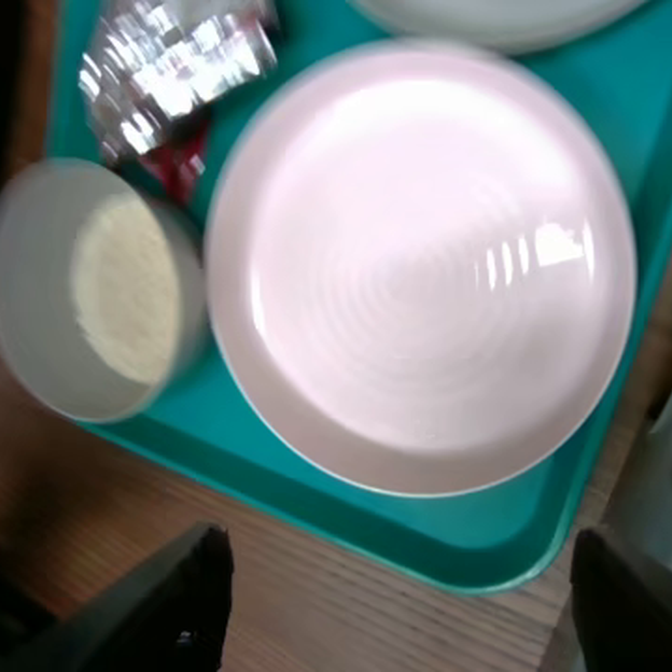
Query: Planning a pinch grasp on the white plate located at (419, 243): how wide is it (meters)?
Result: Around 0.186 m across.
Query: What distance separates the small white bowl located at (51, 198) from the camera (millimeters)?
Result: Somewhere near 298 mm.
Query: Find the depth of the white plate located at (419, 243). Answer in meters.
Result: It's roughly 0.265 m from the lens.
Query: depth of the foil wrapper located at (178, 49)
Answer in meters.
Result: It's 0.260 m away.
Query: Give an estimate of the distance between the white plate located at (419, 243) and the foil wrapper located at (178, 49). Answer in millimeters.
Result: roughly 134 mm
